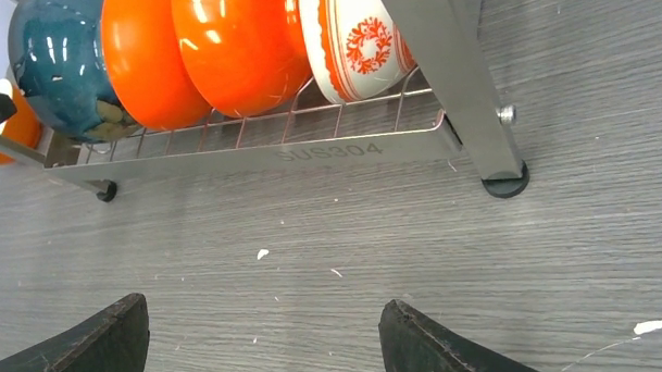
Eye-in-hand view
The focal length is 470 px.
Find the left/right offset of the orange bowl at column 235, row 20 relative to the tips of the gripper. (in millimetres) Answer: left by 16 mm
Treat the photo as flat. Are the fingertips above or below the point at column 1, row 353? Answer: above
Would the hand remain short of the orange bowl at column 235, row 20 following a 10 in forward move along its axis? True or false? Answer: false
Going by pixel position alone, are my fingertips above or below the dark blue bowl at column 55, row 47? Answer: below
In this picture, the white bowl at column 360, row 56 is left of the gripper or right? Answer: right
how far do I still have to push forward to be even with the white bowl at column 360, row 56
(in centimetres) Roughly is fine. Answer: ~12 cm
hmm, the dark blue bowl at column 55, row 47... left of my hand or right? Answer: left
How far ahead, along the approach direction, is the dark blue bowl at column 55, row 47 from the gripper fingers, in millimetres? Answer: ~227 mm
